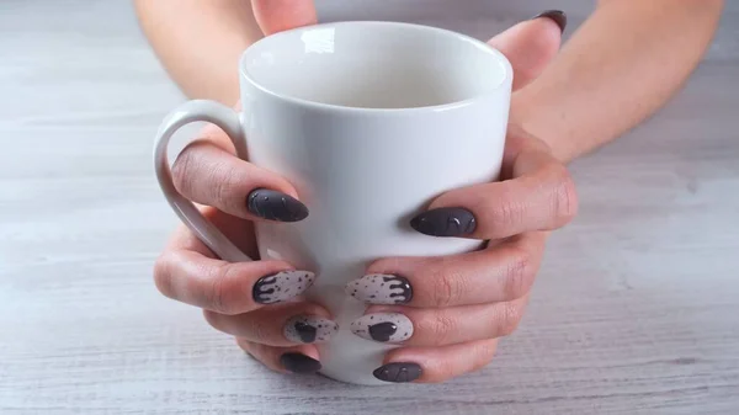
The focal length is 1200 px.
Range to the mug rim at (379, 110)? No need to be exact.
14 in
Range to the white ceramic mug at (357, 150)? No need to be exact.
14 in
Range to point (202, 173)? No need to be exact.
16 in
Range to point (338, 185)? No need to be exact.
14 in
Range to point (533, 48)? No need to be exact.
17 in
